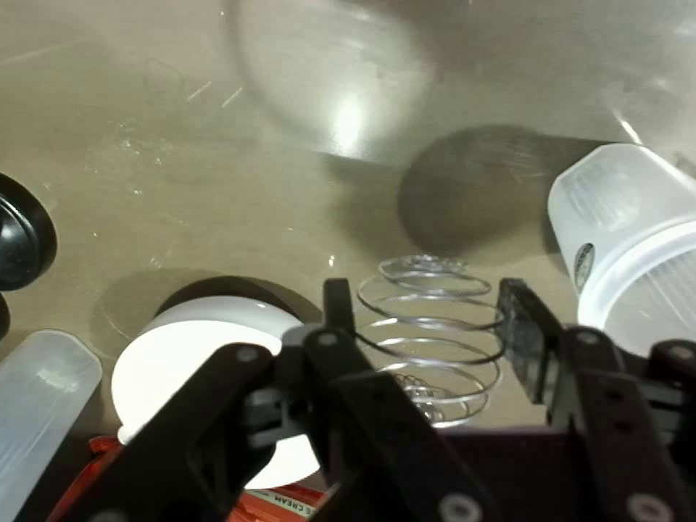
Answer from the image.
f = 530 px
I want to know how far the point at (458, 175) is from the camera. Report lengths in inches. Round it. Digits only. 13
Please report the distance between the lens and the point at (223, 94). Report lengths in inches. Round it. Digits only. 13
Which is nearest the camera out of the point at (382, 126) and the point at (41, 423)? point at (382, 126)
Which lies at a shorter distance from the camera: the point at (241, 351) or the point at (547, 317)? point at (241, 351)
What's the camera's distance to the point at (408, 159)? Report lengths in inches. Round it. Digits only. 13
